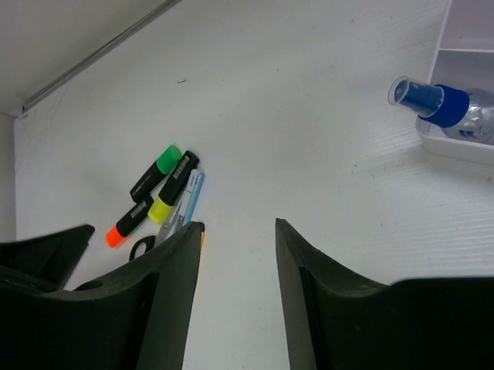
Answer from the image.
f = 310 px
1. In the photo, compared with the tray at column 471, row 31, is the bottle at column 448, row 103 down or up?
Down.
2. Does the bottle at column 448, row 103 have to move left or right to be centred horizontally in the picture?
Left.
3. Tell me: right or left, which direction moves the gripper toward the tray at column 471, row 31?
Right.
